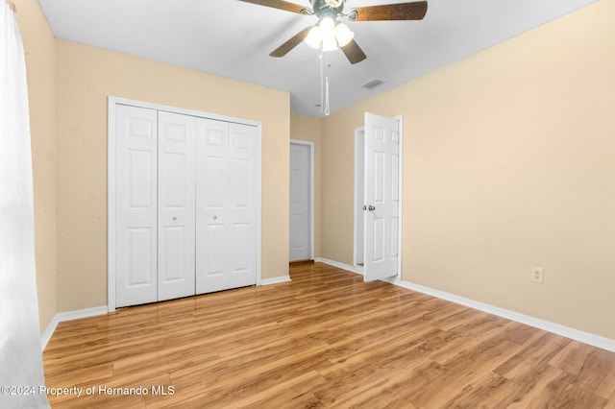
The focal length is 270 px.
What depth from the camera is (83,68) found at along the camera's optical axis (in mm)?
2600

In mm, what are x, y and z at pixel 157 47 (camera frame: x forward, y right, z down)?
(2666, -1469, -1535)

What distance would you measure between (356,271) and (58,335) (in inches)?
135

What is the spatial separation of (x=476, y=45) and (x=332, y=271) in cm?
331

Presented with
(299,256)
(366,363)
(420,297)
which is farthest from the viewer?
(299,256)

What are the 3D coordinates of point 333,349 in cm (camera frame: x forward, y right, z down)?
(199, 19, 106)

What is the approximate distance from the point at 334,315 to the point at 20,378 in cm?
209

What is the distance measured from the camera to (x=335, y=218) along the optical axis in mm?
4691

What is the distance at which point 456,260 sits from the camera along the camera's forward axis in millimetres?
2955

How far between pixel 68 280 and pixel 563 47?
4.77 metres

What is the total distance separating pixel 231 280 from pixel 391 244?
207 cm

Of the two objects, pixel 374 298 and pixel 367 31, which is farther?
pixel 374 298

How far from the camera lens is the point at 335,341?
6.93 ft

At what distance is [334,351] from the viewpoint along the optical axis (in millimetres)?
1960

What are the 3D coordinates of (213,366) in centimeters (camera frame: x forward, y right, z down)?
(180, -62, 107)

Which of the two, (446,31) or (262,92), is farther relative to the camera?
(262,92)

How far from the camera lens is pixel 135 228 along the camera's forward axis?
2816 millimetres

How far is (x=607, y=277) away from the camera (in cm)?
204

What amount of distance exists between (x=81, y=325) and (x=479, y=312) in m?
3.68

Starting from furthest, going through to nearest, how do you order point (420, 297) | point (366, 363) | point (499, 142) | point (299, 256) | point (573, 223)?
point (299, 256)
point (420, 297)
point (499, 142)
point (573, 223)
point (366, 363)

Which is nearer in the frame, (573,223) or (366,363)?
(366,363)

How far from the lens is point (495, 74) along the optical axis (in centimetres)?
264

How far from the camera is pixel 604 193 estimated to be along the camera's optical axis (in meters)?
2.05
